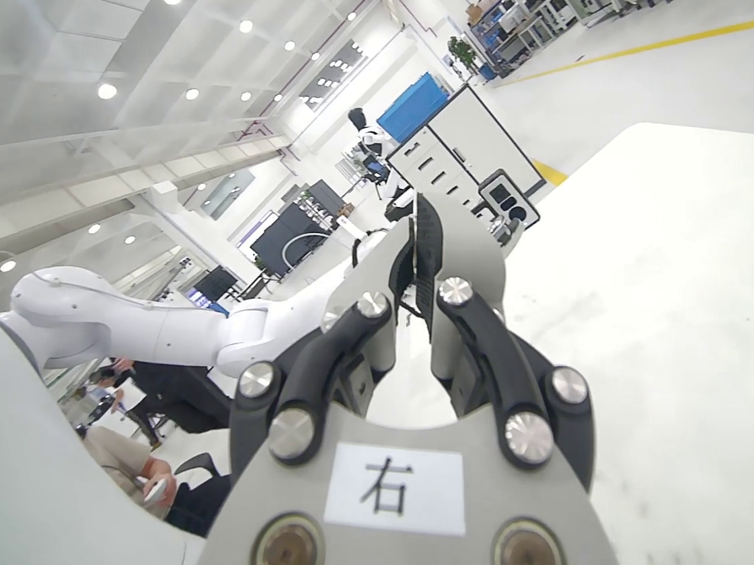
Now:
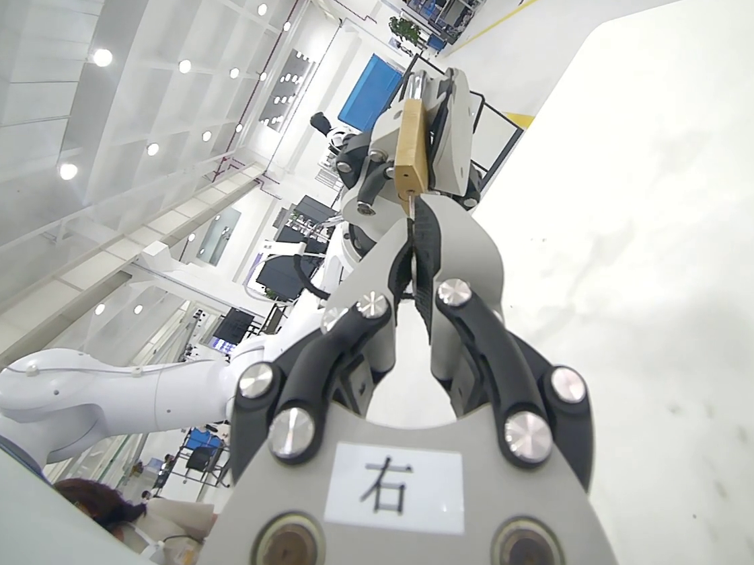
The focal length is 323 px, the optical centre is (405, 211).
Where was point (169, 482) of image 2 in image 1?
[108, 414]
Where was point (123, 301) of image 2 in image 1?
[118, 228]
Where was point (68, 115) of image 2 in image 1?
[123, 40]
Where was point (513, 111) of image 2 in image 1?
[542, 161]
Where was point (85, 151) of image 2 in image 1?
[128, 77]
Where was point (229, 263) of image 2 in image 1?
[229, 222]
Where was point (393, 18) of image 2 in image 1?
[453, 37]
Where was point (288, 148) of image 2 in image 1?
[319, 129]
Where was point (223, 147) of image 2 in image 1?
[257, 111]
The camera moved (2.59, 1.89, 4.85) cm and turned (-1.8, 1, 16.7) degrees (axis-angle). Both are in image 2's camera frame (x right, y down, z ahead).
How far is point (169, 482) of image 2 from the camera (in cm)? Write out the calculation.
Match in image 1: (108, 414)
Lens distortion: too large to triangulate
Estimated depth ≈ 384.5 cm
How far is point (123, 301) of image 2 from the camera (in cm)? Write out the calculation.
Match in image 1: (118, 228)
Lens distortion: too large to triangulate
Estimated depth ≈ 427.2 cm
